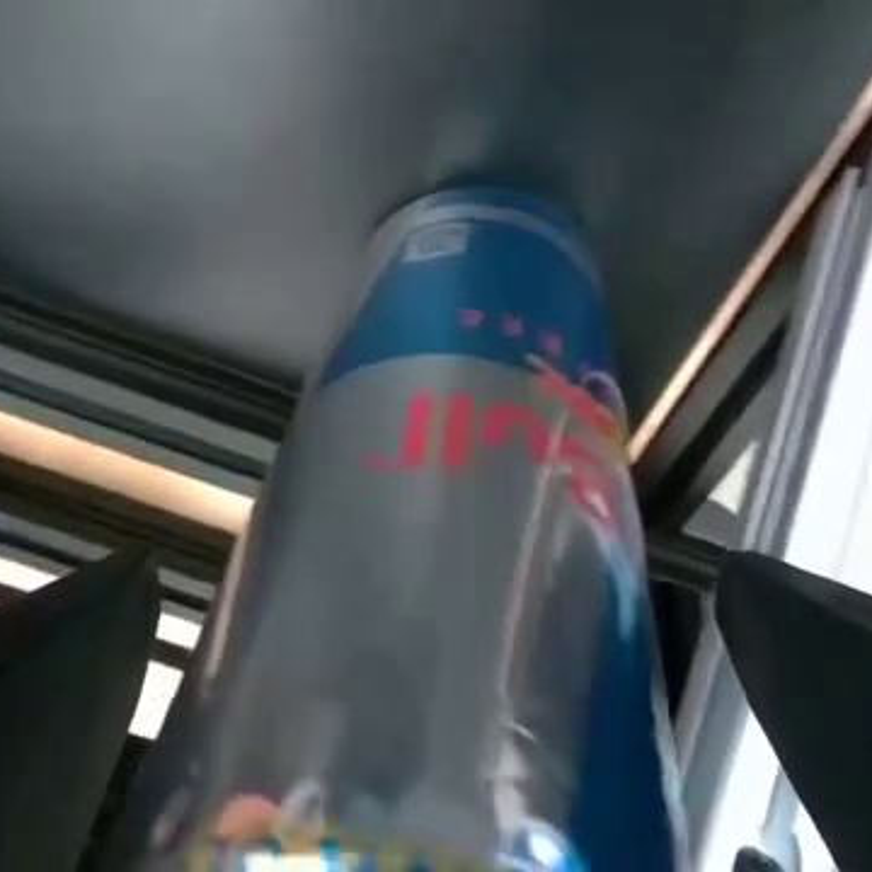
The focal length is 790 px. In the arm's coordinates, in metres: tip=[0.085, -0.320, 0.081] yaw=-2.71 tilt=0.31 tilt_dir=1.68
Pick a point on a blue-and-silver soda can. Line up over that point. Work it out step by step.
Blue-and-silver soda can: at (468, 507)
Going straight down, the gripper lands at: (447, 342)
Offset right in the image ≈ 0.003 m
Offset up in the image ≈ 0.025 m (measured parallel to the ground, though from here the point appears below the landing spot)
Image right, in the arm's axes = (cos(yaw), sin(yaw)) = (cos(-2.71), sin(-2.71)) = (-0.908, -0.418)
Image up, in the arm's axes = (-sin(yaw), cos(yaw)) = (0.418, -0.908)
Move = offset right * image right + offset up * image up = 0.003 * (-0.908, -0.418) + 0.025 * (0.418, -0.908) = (0.008, -0.024) m
Target = tip + move = (0.085, -0.320) + (0.008, -0.024) = (0.093, -0.344) m
Length of the move = sqrt(0.008^2 + (-0.024)^2) = 0.025 m
Lined up before the move (within 0.02 m)? 0.025 >= 0.02, so no
